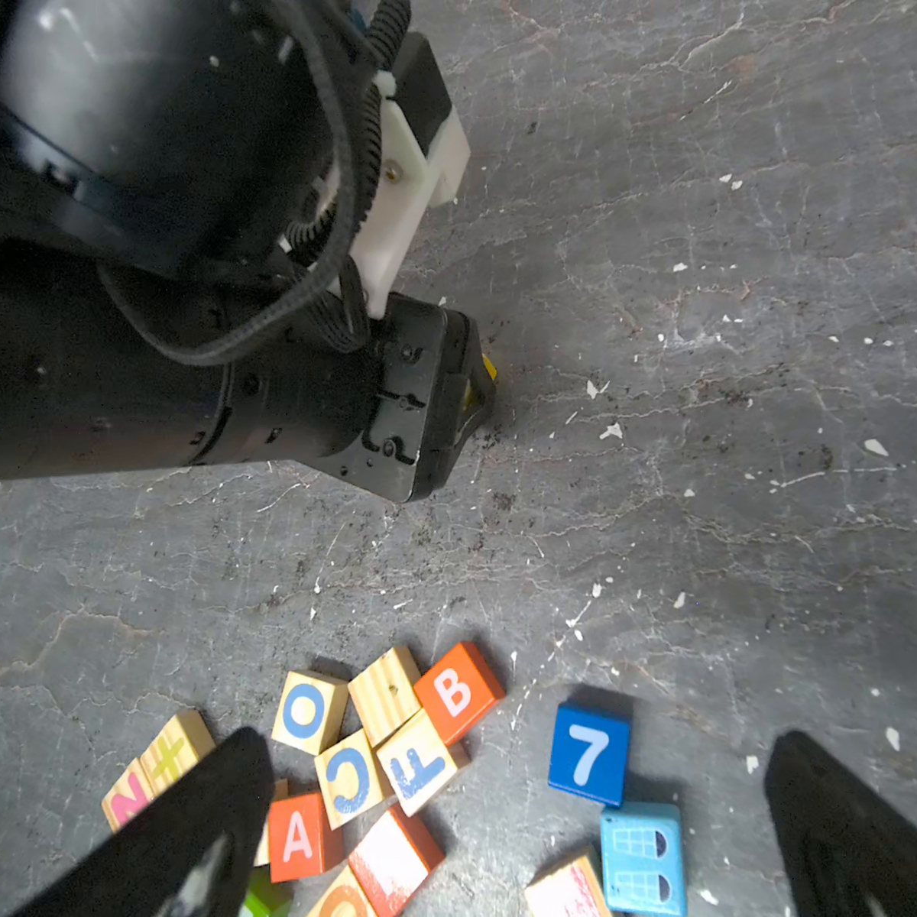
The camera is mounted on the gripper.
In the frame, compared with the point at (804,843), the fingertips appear higher.
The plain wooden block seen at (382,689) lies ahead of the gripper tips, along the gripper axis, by 11 cm.
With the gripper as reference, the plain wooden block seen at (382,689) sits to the left.
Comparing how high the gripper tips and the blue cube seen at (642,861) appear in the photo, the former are higher.
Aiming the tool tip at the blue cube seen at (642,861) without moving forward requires 4 cm to the right and 12 cm down.
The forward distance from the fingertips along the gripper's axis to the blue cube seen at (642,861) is 4 cm.
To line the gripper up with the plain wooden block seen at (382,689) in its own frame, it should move 7 cm to the left and 11 cm down.
